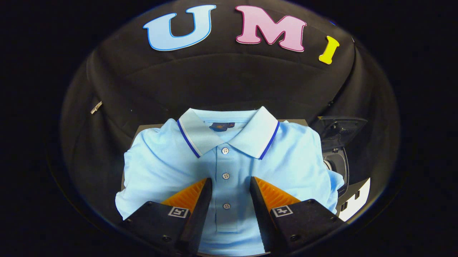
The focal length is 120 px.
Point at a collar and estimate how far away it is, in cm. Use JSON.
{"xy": [252, 141], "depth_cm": 16.2}
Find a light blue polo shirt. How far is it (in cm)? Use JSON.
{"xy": [180, 154], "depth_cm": 15.8}
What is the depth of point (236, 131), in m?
0.181
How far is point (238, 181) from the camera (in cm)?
13.6
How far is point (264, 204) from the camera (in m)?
0.079
